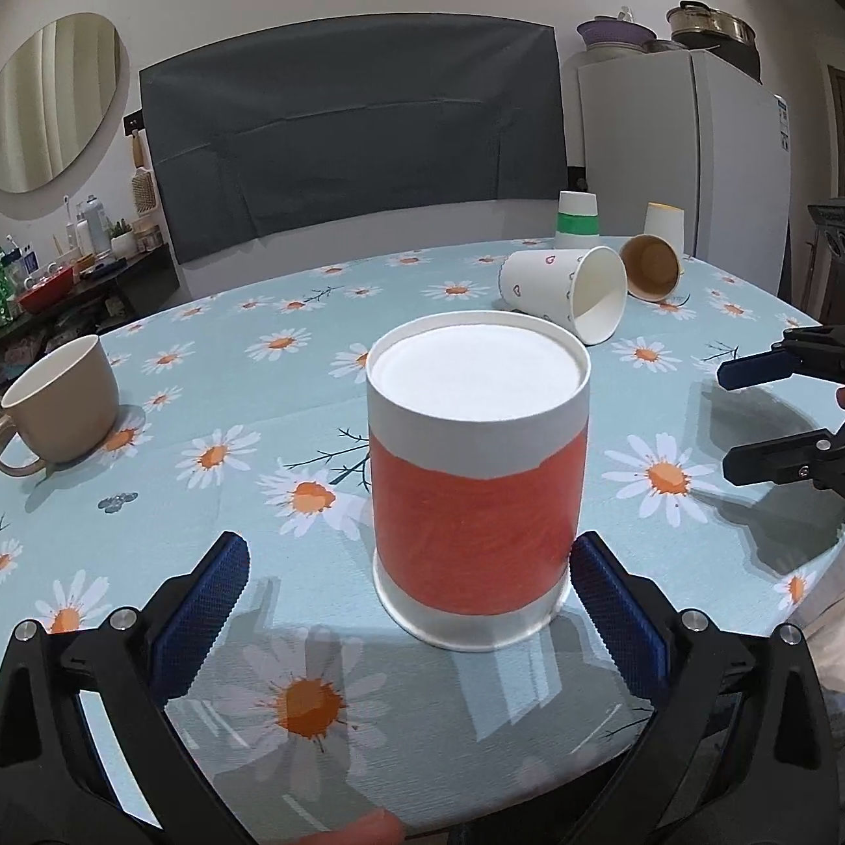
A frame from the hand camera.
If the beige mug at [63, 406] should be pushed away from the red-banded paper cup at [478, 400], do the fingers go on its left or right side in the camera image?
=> Right
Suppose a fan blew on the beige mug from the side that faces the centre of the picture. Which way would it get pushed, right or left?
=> Left
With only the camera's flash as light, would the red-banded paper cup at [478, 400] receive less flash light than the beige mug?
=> No
